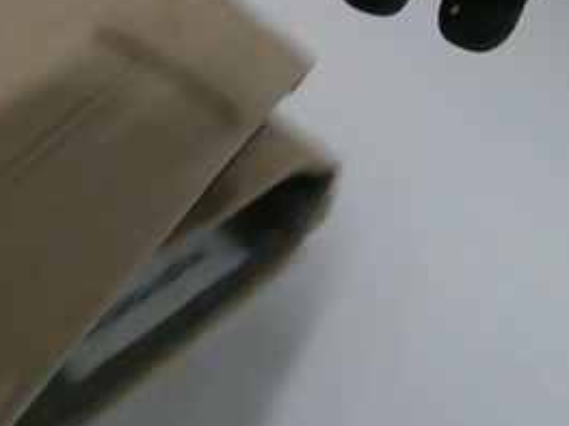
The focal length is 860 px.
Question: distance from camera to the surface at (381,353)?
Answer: 26.2 cm

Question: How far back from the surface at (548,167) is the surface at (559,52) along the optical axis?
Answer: 12.1 cm

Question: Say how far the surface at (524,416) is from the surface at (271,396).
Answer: 9.0 cm

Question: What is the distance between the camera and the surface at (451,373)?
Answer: 27.2 cm

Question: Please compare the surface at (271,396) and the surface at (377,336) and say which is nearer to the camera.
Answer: The surface at (271,396)

